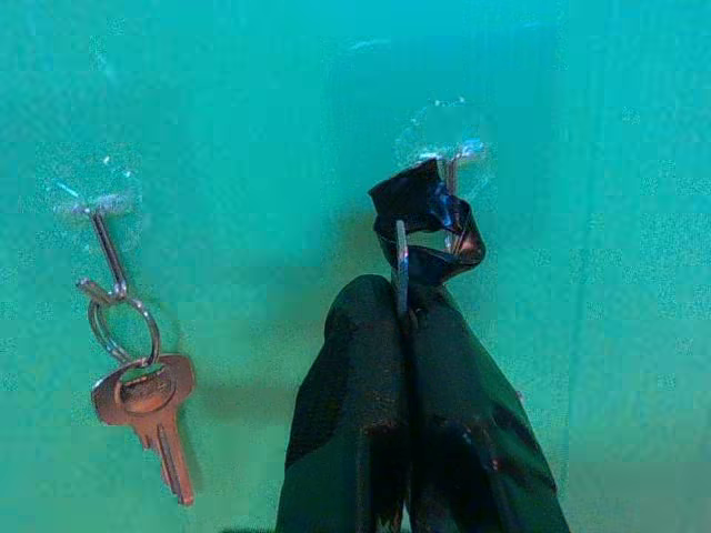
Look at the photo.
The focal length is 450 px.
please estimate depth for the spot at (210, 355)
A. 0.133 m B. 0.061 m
A
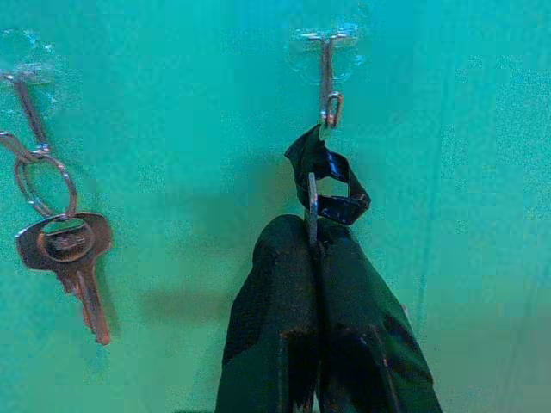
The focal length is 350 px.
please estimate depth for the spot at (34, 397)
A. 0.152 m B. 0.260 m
A
